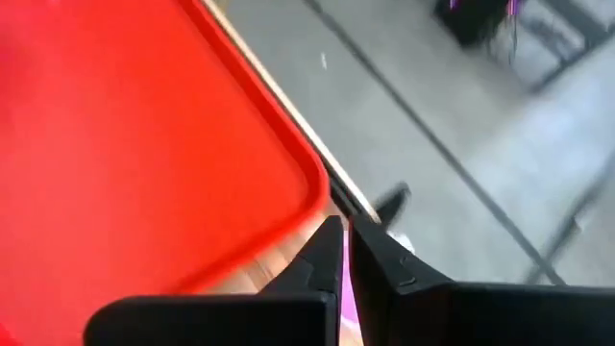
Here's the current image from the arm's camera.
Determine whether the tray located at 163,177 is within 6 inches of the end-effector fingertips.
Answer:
No.
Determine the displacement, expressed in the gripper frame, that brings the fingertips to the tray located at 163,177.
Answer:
Left by 7.1 inches / down by 2.9 inches / forward by 9.2 inches.
